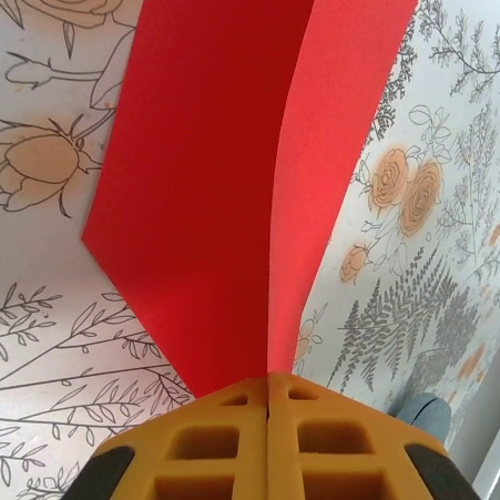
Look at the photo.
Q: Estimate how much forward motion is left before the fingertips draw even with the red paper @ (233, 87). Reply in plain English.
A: Along the gripper's pointing direction, the red paper @ (233, 87) lies ahead of the fingertips by 16 millimetres.
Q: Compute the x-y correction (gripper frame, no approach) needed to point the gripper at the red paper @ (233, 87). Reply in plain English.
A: The in-plane displacement from the gripper axis to the red paper @ (233, 87) amounts to 7 millimetres to the left and 61 millimetres up.
